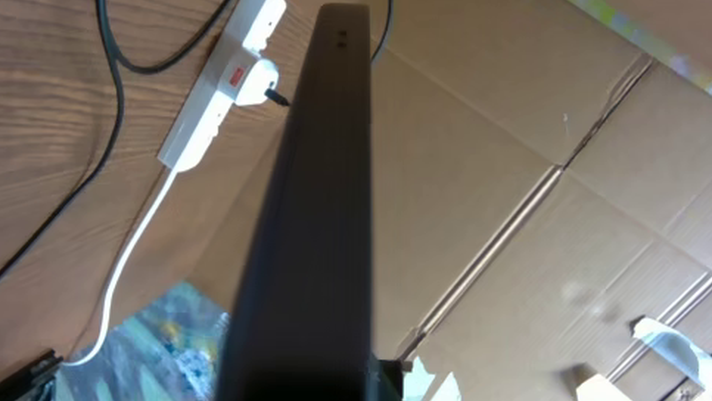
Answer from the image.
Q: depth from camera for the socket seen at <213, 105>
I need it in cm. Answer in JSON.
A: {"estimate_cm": 48}
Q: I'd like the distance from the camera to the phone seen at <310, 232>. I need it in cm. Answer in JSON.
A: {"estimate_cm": 6}
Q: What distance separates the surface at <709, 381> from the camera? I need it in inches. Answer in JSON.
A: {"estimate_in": 33}
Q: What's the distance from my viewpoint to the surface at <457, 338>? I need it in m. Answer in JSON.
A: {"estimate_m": 0.89}
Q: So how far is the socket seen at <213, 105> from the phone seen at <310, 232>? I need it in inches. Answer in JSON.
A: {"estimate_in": 18}
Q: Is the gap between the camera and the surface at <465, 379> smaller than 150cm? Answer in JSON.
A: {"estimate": true}
